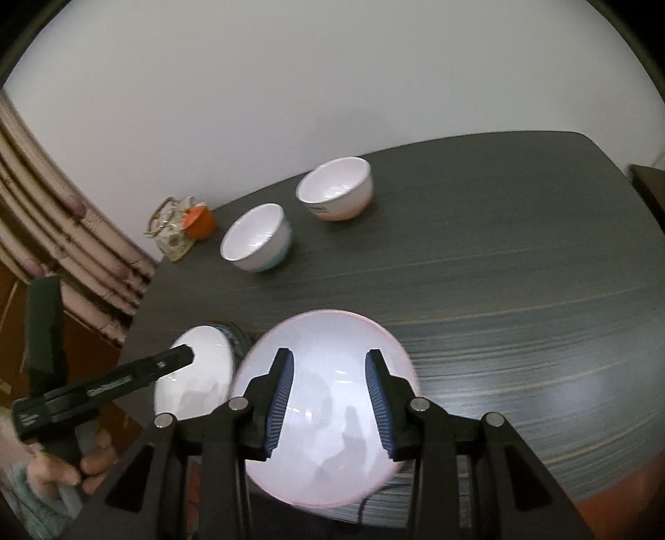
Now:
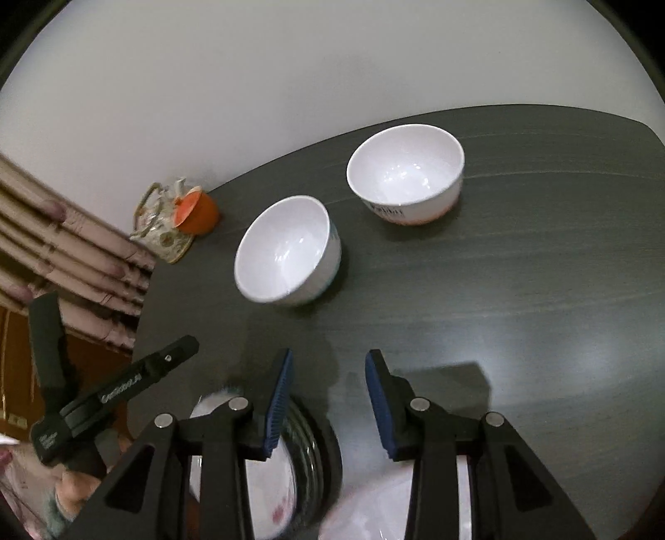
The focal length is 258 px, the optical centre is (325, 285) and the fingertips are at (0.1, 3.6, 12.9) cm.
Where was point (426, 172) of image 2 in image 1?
[346, 180]
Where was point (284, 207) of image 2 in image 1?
[257, 211]
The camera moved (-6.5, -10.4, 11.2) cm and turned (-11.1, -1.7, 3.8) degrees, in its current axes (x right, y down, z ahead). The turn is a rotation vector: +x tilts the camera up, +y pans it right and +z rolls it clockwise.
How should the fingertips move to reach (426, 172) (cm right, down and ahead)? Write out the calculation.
Match in image 1: (346, 180)
Lens distortion: too large to triangulate
Estimated depth ≈ 22.9 cm
Right of the camera ≈ 10.3 cm
Down from the camera ≈ -11.6 cm
From the fingertips = (right, down, depth) - fingertips = (10.3, -11.6, 22.9) - (0.1, 3.6, 12.9) = (10.2, -15.2, 10.0) cm
Between the fingers? no
